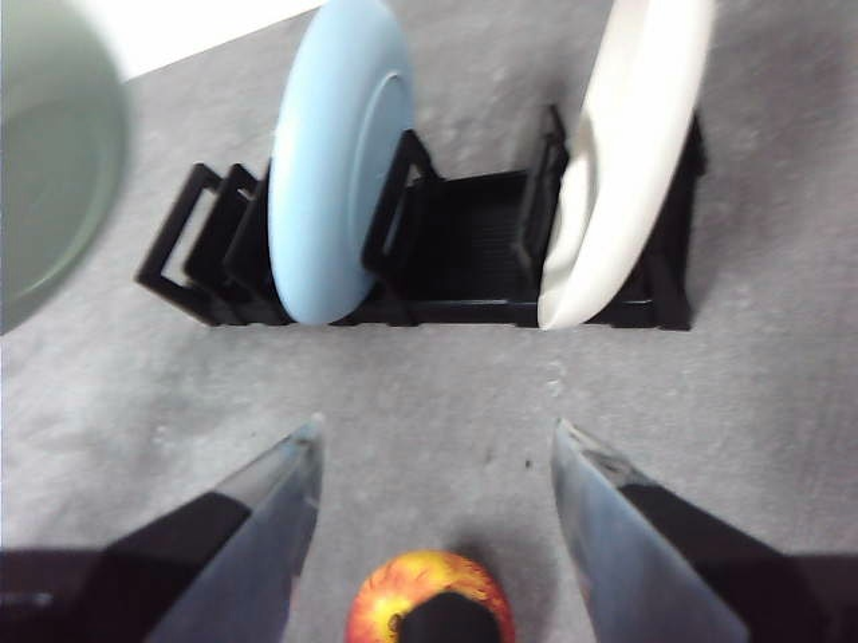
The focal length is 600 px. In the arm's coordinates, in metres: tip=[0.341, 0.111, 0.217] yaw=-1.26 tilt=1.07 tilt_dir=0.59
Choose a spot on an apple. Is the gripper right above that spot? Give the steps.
Apple: at (412, 576)
Spot straight below the gripper: (627, 611)
Offset right in the image ≈ -0.080 m
Offset up in the image ≈ 0.009 m
Image right, in the arm's axes = (cos(yaw), sin(yaw)) = (cos(-1.26), sin(-1.26)) = (0.306, -0.952)
Image up, in the arm's axes = (-sin(yaw), cos(yaw)) = (0.952, 0.306)
Move = offset right * image right + offset up * image up = -0.080 * (0.306, -0.952) + 0.009 * (0.952, 0.306) = (-0.016, 0.079) m
Goal = tip + move = (0.341, 0.111) + (-0.016, 0.079) = (0.325, 0.190) m
Length of the move = sqrt((-0.016)^2 + 0.079^2) = 0.081 m
Lined up (within 0.02 m)? 0.081 >= 0.02, so no
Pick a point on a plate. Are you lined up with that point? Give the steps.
Plate: at (346, 110)
Spot straight below the gripper: (627, 611)
Offset right in the image ≈ -0.065 m
Offset up in the image ≈ 0.196 m
Image right, in the arm's axes = (cos(yaw), sin(yaw)) = (cos(-1.26), sin(-1.26)) = (0.306, -0.952)
Image up, in the arm's axes = (-sin(yaw), cos(yaw)) = (0.952, 0.306)
Move = offset right * image right + offset up * image up = -0.065 * (0.306, -0.952) + 0.196 * (0.952, 0.306) = (0.167, 0.122) m
Goal = tip + move = (0.341, 0.111) + (0.167, 0.122) = (0.508, 0.233) m
Length of the move = sqrt(0.167^2 + 0.122^2) = 0.207 m
Lined up (within 0.02 m)? 0.207 >= 0.02, so no
